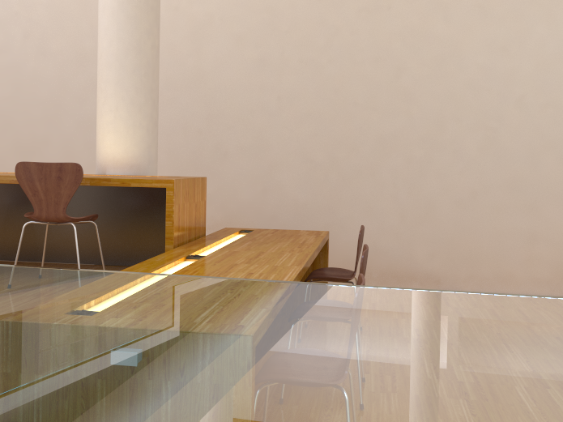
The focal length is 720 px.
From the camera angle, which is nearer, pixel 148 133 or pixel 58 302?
pixel 58 302

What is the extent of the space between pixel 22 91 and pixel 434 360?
586cm

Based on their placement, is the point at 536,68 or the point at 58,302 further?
the point at 536,68

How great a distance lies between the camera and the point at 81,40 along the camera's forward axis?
6.62 m

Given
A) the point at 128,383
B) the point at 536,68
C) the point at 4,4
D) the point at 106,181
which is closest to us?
the point at 128,383

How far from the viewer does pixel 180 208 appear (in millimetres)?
4111

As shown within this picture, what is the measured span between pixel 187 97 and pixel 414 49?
2.07m

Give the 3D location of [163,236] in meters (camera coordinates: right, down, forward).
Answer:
(-0.78, 0.17, 4.76)

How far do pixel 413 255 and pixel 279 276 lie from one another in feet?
11.5

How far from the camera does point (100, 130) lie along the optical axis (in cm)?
487

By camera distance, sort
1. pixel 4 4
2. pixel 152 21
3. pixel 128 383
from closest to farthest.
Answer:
pixel 128 383, pixel 152 21, pixel 4 4

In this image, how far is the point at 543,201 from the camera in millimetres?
6168

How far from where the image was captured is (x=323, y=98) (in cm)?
636

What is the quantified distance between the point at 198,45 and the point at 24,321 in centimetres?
477

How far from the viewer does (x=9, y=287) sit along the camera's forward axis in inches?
81.4

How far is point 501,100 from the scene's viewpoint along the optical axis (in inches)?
242

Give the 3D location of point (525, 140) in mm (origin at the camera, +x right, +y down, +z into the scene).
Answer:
(2078, -603, 6154)

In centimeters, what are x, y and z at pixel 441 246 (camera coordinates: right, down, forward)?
(139, 31, 630)

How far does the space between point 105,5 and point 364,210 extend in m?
2.85

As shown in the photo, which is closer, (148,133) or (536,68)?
(148,133)

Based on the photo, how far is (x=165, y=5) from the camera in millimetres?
6491

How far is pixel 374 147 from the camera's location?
6325 mm

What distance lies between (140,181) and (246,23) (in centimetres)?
288
